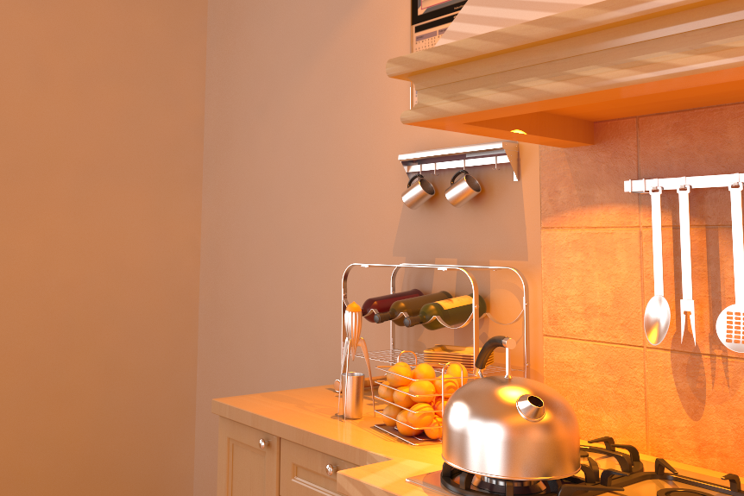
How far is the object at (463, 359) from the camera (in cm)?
201.3
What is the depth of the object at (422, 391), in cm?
172.3
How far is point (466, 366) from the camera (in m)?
2.006
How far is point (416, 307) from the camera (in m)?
2.128
